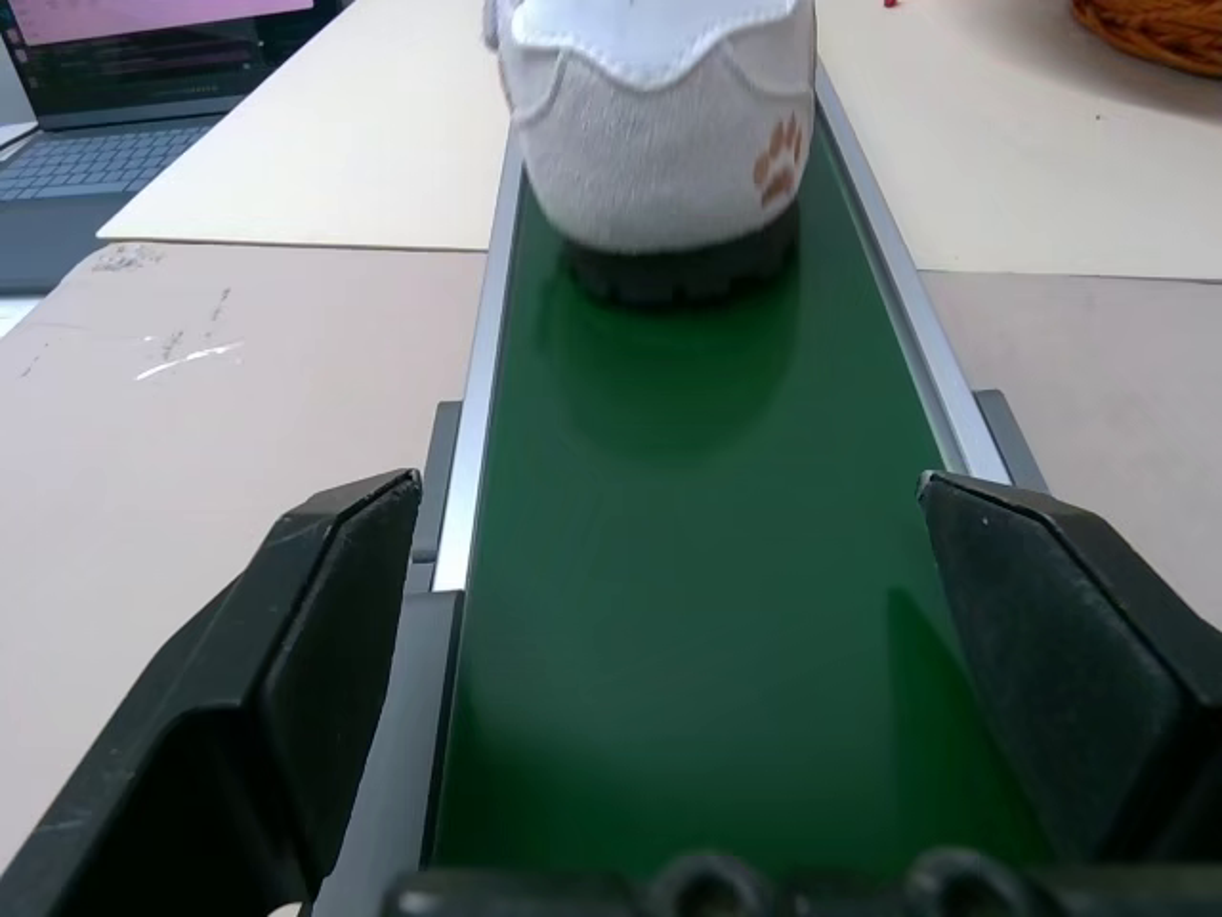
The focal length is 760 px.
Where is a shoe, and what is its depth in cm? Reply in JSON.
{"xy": [663, 113], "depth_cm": 12.5}
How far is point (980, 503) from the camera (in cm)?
8.8
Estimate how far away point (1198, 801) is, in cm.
6.0
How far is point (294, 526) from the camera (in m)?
0.08
